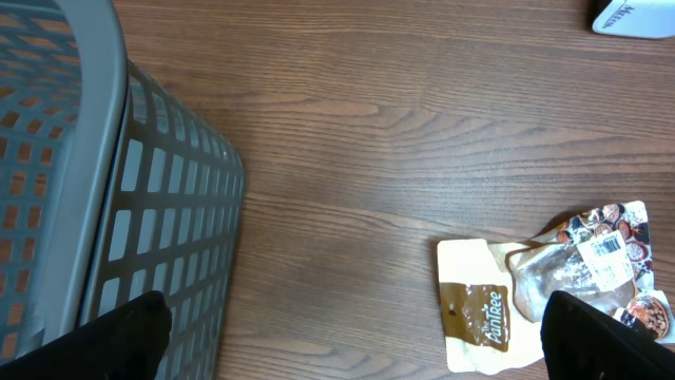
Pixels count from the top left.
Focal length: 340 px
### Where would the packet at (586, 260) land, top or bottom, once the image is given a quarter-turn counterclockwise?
top

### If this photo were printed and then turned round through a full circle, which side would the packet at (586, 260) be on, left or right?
right

